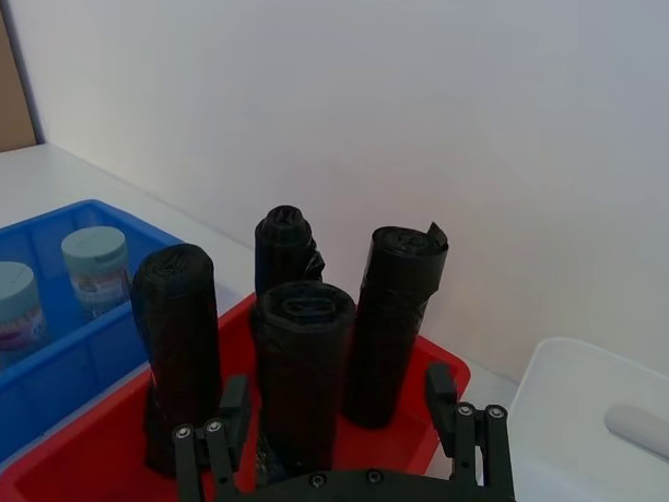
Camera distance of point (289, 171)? 44.9 cm
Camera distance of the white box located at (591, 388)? 29.0 cm
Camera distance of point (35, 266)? 41.1 cm
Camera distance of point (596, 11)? 25.8 cm
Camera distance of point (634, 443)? 28.7 cm
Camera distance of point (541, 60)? 28.4 cm
